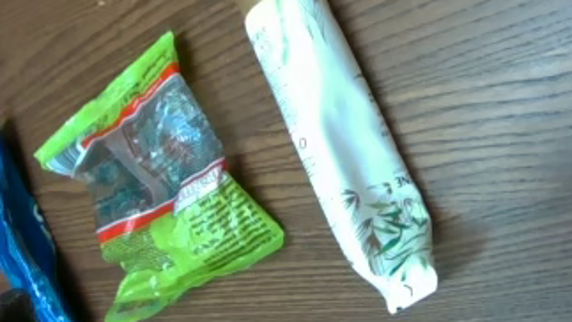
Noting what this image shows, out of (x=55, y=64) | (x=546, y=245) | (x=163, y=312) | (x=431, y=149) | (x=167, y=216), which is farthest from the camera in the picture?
(x=55, y=64)

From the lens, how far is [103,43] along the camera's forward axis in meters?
0.44

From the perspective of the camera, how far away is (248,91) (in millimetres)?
379

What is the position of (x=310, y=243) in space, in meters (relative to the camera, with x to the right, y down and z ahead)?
(0.016, 0.051, 0.367)

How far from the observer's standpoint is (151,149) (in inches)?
15.08

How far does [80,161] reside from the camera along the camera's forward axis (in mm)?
407

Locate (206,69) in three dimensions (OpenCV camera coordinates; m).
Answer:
(-0.055, -0.063, 0.395)

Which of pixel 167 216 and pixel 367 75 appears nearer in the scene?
pixel 367 75

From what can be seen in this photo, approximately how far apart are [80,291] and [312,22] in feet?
1.01

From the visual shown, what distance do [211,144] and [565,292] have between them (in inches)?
8.67

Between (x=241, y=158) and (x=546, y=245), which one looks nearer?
(x=546, y=245)

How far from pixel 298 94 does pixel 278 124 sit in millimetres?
70

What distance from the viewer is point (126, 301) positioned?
413 millimetres

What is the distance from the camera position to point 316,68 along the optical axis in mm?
303

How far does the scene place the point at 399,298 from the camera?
298 millimetres

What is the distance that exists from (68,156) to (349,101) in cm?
21.9

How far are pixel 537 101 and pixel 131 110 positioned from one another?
0.824ft

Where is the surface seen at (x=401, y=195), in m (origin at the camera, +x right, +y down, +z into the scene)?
(0.063, 0.018, 0.313)

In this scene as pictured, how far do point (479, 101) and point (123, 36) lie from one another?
0.27 meters

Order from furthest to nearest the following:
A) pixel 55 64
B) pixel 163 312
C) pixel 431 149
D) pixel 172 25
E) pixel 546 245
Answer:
pixel 55 64, pixel 163 312, pixel 172 25, pixel 431 149, pixel 546 245

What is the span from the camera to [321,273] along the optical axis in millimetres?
366

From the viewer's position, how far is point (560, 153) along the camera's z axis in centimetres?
28.8
